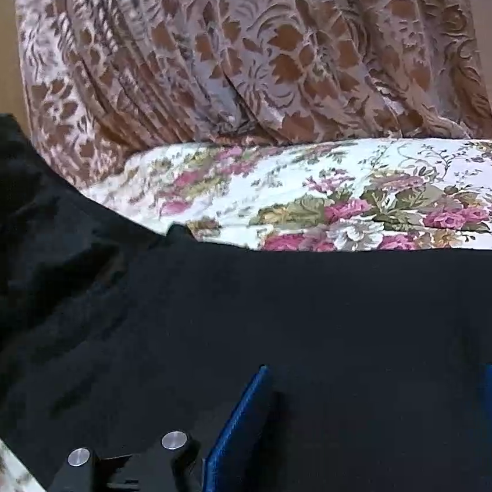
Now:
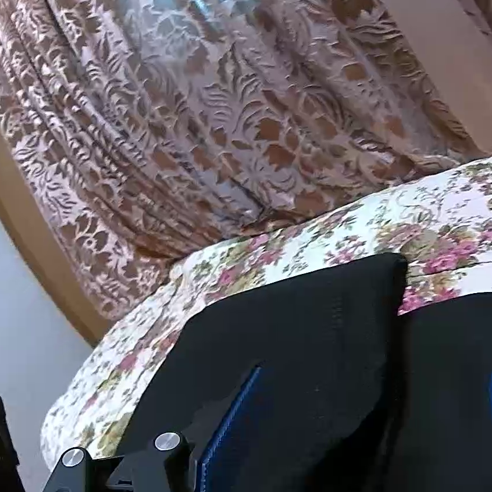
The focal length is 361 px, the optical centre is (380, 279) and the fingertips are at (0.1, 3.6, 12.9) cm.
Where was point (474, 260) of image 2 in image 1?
[484, 228]
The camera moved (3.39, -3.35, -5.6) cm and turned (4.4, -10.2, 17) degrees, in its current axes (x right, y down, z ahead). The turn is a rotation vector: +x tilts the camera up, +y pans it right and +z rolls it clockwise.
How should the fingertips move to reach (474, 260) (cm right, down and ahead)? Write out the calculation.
Same point in image 1: (484, 228)
Lens distortion: small
With the camera's turn undone = (484, 228) rotated by (-4.4, 10.2, -17) degrees = (538, 214)
Shift in x = 538 - 474 = 64 px
Pixels from centre = 538 - 380 = 158 px
Depth = (focal length * move right - pixels from centre * move ahead) / shift = (361 * 3.39 - 158 * (-5.6)) / 64 = (1223.79 - (-884.8)) / 64 = 2108.59 / 64 = 32.9 cm
Right of the camera ~ 8.7 cm
Down from the camera ~ -1.7 cm
Offset = (right, down, depth) - fingertips = (8.7, -1.7, 32.9) - (0.1, 3.6, 12.9) = (8.6, -5.3, 20.0) cm
Between the fingers? no
